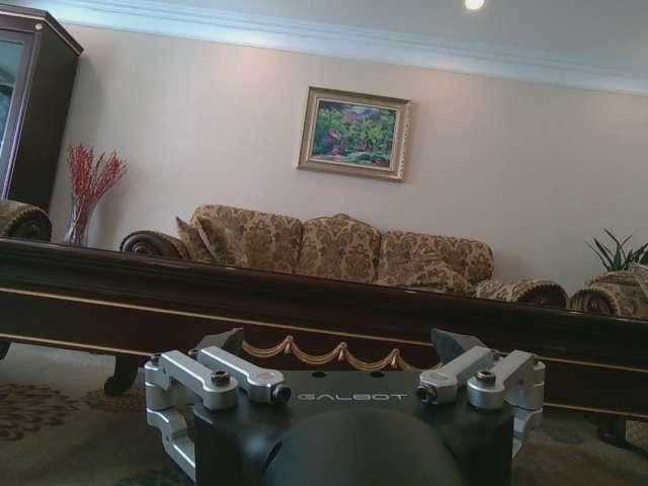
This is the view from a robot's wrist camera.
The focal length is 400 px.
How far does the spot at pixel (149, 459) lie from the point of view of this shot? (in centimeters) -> 101.1 cm or so.
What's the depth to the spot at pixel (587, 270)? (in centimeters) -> Close to 293.7 cm.
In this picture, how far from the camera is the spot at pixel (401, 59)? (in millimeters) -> About 3119 mm.
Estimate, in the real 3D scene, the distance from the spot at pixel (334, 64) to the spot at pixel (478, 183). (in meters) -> They're about 1.459 m apart.
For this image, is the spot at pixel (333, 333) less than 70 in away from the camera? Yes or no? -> Yes
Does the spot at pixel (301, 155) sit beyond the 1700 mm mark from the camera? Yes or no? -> Yes
